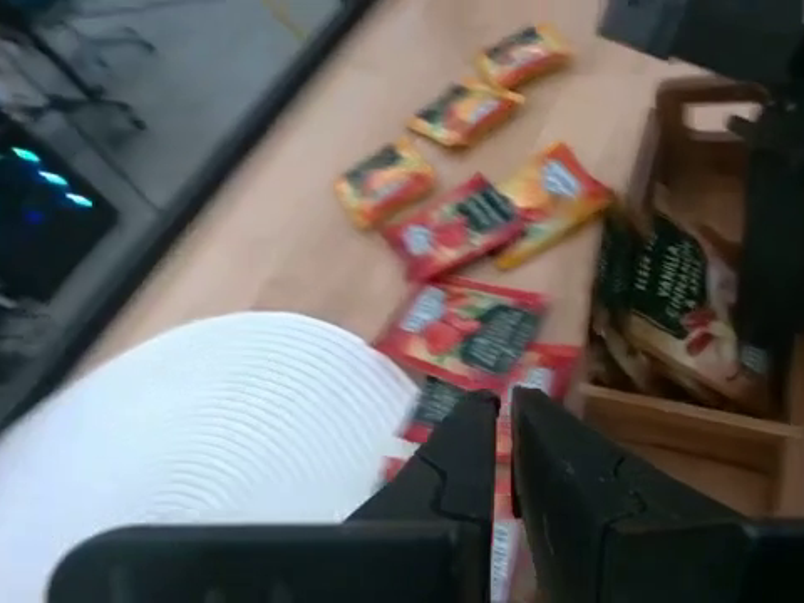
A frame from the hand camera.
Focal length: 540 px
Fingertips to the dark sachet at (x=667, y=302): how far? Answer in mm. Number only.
109
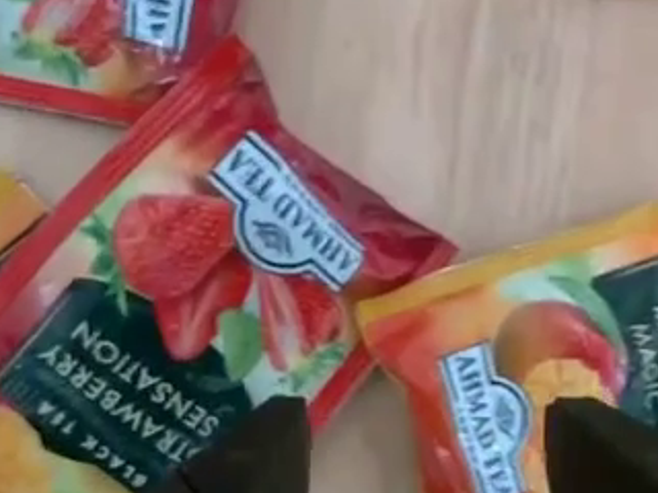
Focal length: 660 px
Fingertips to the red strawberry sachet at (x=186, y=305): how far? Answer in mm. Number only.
48
